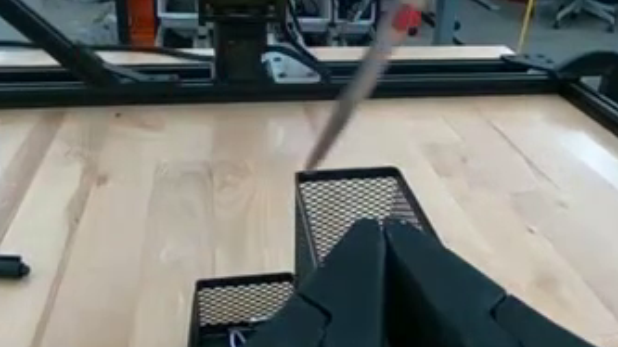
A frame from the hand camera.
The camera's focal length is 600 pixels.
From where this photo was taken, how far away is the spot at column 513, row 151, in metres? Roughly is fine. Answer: Approx. 0.55m
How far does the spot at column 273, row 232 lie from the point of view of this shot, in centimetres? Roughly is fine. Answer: Approx. 43cm
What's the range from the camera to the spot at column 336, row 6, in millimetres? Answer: Approx. 2249mm
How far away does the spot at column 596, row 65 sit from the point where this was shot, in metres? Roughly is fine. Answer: Approx. 0.68m
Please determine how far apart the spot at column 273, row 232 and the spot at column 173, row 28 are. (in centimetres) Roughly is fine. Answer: Approx. 204cm
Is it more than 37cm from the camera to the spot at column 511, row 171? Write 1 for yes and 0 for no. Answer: 1
